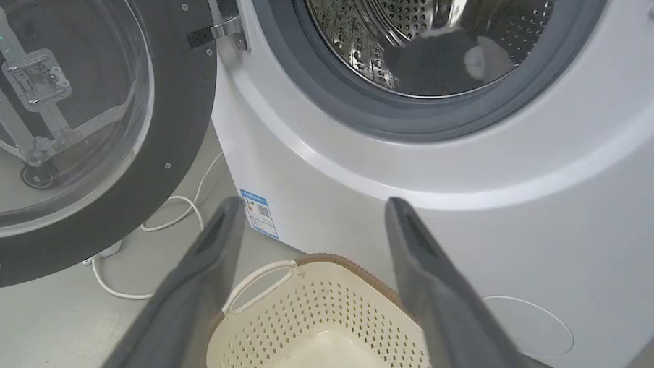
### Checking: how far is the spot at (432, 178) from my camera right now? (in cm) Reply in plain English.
Around 41.4 centimeters.

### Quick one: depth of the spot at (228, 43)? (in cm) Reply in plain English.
About 47.0 centimeters from the camera.

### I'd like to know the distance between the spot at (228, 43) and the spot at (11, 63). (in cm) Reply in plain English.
My estimate is 24.6 centimeters.

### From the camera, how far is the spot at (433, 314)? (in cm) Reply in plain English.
About 7.7 centimeters.

